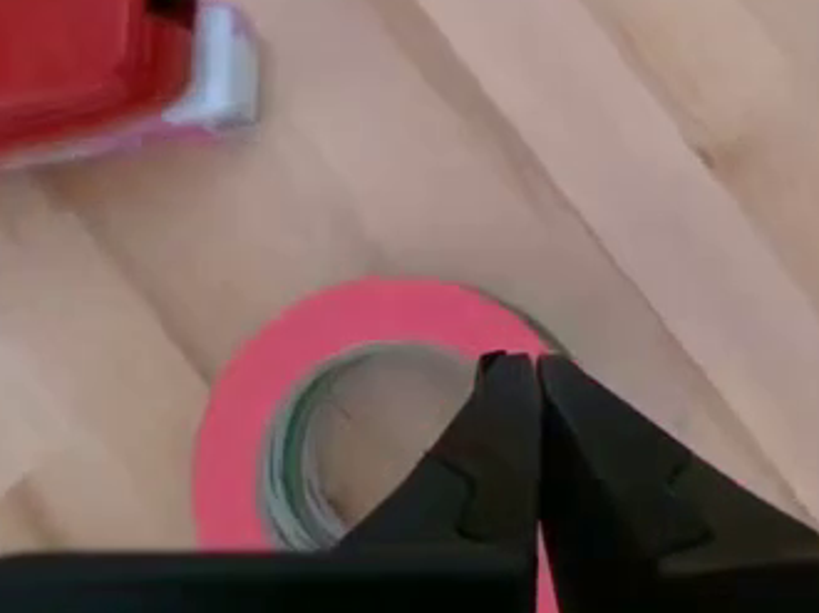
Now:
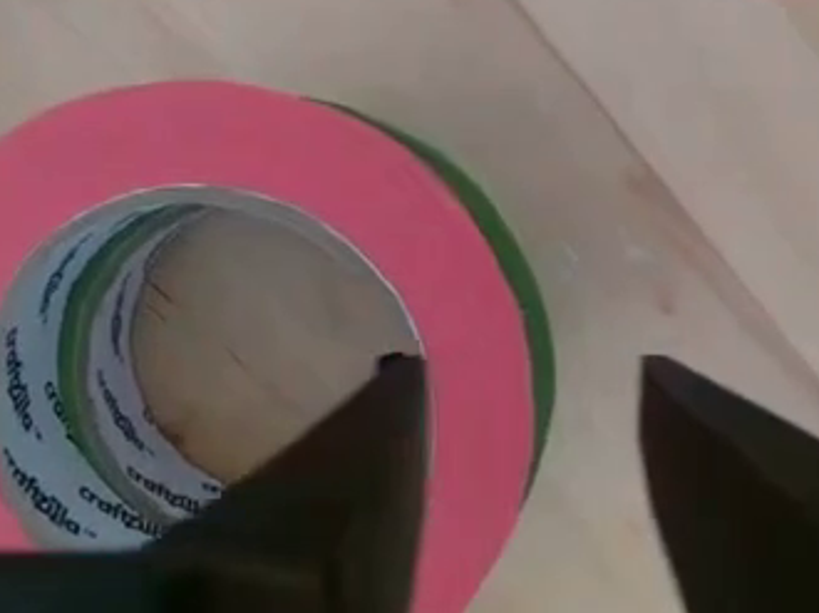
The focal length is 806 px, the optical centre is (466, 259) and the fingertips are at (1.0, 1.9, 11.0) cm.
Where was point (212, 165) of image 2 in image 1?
[391, 329]
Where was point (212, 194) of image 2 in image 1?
[385, 346]
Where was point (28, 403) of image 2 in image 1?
[274, 482]
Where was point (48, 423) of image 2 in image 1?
[282, 495]
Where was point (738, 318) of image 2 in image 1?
[728, 434]
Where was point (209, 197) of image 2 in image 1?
[383, 348]
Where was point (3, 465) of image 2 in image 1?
[267, 516]
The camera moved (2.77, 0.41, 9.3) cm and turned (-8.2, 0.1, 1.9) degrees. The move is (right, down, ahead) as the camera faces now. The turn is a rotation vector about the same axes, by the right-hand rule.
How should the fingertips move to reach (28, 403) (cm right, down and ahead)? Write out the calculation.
In image 1: (274, 482)
Lens distortion: small
With the camera's turn undone = (274, 482) rotated by (8.2, -0.1, -1.9) degrees = (283, 368)
Shift in x = 283 − 28 = 255 px
Pixels from centre = 283 − 466 = -183 px
Depth = (focal length × move right − pixels from centre × move ahead) / shift = (806 × 2.77 − (-183) × 9.3) / 255 = (2232.62 − (-1701.9)) / 255 = 3934.52 / 255 = 15.4 cm
Right of the camera = (x − centre x) × depth / focal length = (28 − 466) × 15.4 / 806 = -8.4 cm
Down from the camera = (y − centre y) × depth / focal length = (403 − 259) × 15.4 / 806 = 2.8 cm
From the fingertips = (right, down, depth) − fingertips = (-8.4, 2.8, 15.4) − (1.0, 1.9, 11.0) = (-9.4, 0.9, 4.4) cm
Between the fingers? no
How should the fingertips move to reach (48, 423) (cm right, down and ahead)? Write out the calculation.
In image 1: (282, 495)
Lens distortion: small
With the camera's turn undone = (282, 495) rotated by (8.2, -0.1, -1.9) degrees = (292, 380)
Shift in x = 292 − 48 = 244 px
Pixels from centre = 292 − 466 = -174 px
Depth = (focal length × move right − pixels from centre × move ahead) / shift = (806 × 2.77 − (-174) × 9.3) / 244 = (2232.62 − (-1618.2)) / 244 = 3850.82 / 244 = 15.8 cm
Right of the camera = (x − centre x) × depth / focal length = (48 − 466) × 15.8 / 806 = -8.2 cm
Down from the camera = (y − centre y) × depth / focal length = (423 − 259) × 15.8 / 806 = 3.2 cm
From the fingertips = (right, down, depth) − fingertips = (-8.2, 3.2, 15.8) − (1.0, 1.9, 11.0) = (-9.2, 1.3, 4.8) cm
Between the fingers? no
